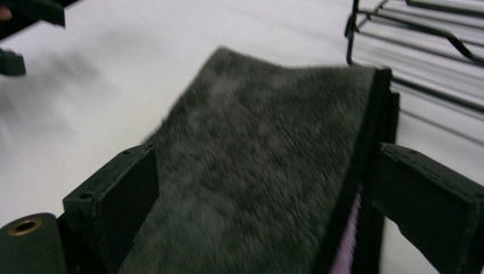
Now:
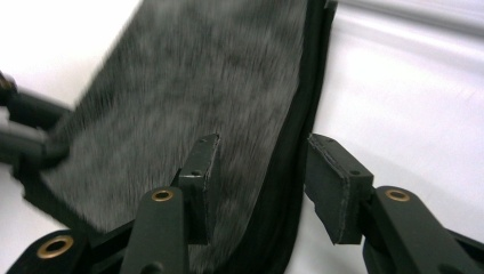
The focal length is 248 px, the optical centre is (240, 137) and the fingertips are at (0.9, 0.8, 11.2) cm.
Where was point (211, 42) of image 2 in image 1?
[260, 129]
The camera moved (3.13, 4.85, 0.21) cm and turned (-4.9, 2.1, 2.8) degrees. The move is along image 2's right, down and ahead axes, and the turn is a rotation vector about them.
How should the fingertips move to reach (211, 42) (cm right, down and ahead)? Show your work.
Same point in image 1: (260, 129)
Lens distortion: small
Without the rotation = (260, 129) rotated by (4.9, -2.1, -2.8) degrees = (250, 107)
Shift in y = 107 - 42 = 65 px
Pixels from centre = 107 - 137 = -30 px
Depth = (focal length * move down - pixels from centre * move ahead) / shift = (248 * 4.85 - (-30) * 0.21) / 65 = (1202.8 - (-6.3)) / 65 = 1209.1 / 65 = 18.6 cm
Right of the camera = (x - centre x) * depth / focal length = (211 - 240) * 18.6 / 248 = -2.2 cm
Down from the camera = (y - centre y) * depth / focal length = (42 - 137) * 18.6 / 248 = -7.1 cm
From the fingertips = (right, down, depth) - fingertips = (-2.2, -7.1, 18.6) - (0.9, 0.8, 11.2) = (-3.1, -7.9, 7.4) cm
Is that point where the fingertips would close? no
